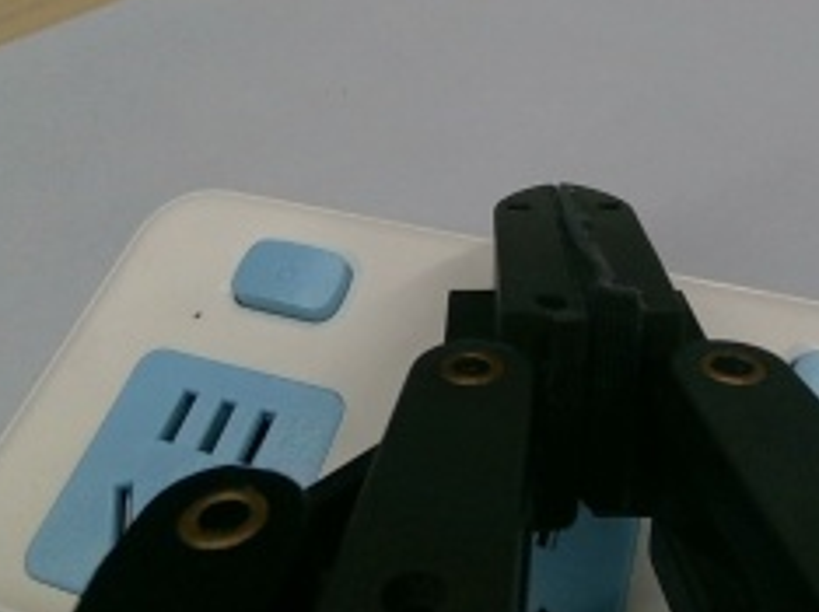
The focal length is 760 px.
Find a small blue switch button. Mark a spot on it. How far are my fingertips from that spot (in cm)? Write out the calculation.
Where the fingertips would meet: at (572, 262), depth: about 11.2 cm
Small blue switch button: at (288, 281), depth: about 11.8 cm
Forward = object depth - fingertip depth = 11.8 - 11.2 = 0.6 cm
Right of the fingertips: about -4.3 cm
Down from the fingertips: about 0.3 cm
Distance = sqrt(forward^2 + right^2 + down^2) = sqrt(0.6^2 + (-4.3)^2 + 0.3^2) = 4.4 cm
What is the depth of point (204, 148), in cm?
18.1
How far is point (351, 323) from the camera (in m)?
0.12
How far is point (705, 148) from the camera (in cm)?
16.7
